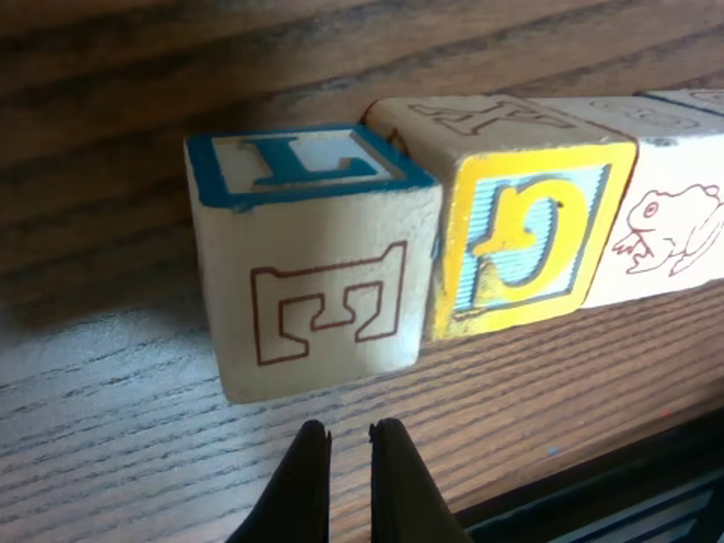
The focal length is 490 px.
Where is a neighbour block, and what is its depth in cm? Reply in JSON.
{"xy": [317, 204], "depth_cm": 5.6}
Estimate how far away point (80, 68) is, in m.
0.067
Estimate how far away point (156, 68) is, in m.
0.070
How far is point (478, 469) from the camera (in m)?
0.158
